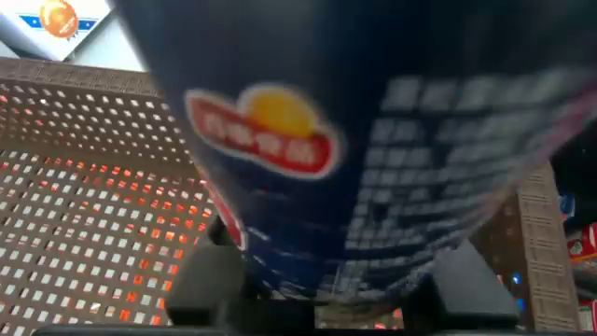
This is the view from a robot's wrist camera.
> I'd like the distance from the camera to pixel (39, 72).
About 211 mm.
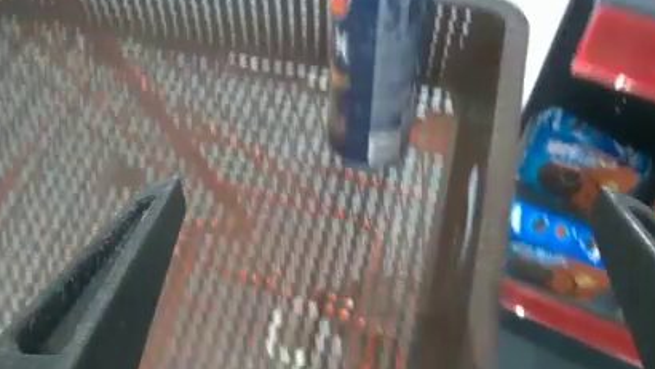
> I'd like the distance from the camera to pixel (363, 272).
About 357 mm.
